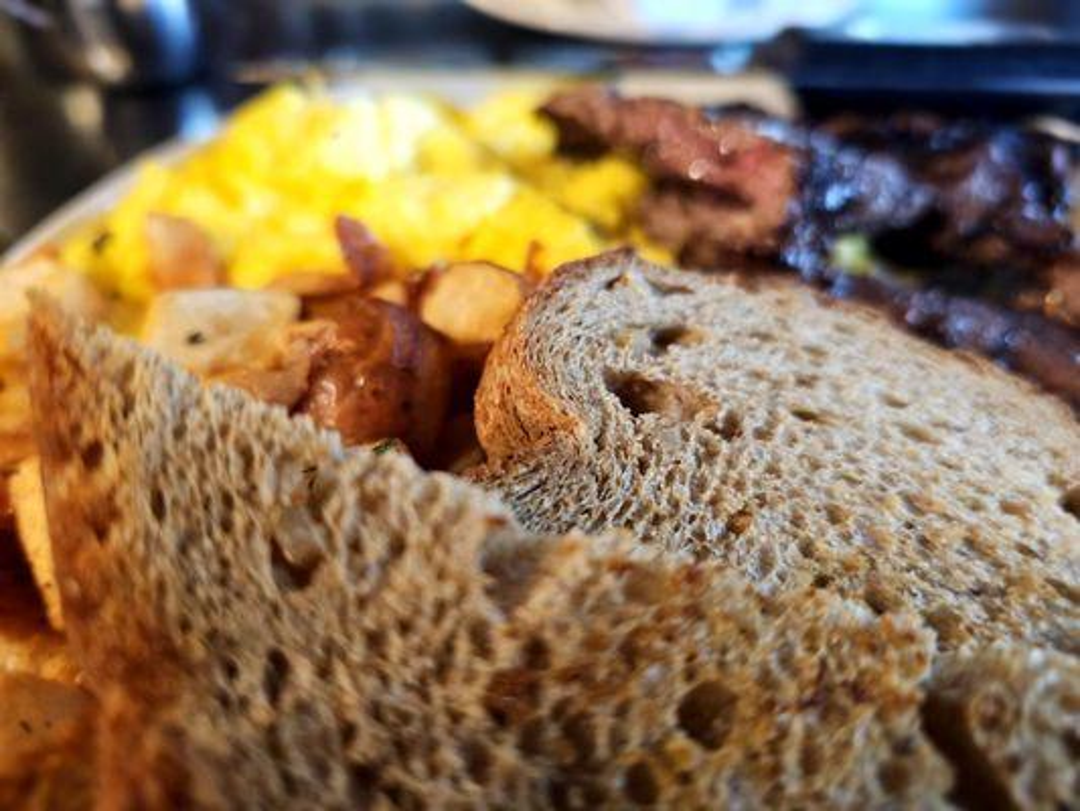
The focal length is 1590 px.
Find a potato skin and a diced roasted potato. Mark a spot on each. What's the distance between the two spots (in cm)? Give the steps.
Potato skin: pixel (379, 374), depth ≈ 21.4 cm
Diced roasted potato: pixel (35, 536), depth ≈ 20.3 cm
Difference across the image ≈ 4.8 cm
Depth difference = 21.4 - 20.3 = 1.1 cm
Total distance = √(difference across the image² + depth difference²) = √(4.8² + 1.1²) = 4.9 cm
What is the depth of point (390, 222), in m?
0.257
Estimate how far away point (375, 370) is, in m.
0.215
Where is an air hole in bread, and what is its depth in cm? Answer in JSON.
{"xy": [657, 396], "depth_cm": 20.8}
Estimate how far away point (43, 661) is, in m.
0.192
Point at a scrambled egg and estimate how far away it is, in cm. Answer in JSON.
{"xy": [369, 183], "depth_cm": 27.0}
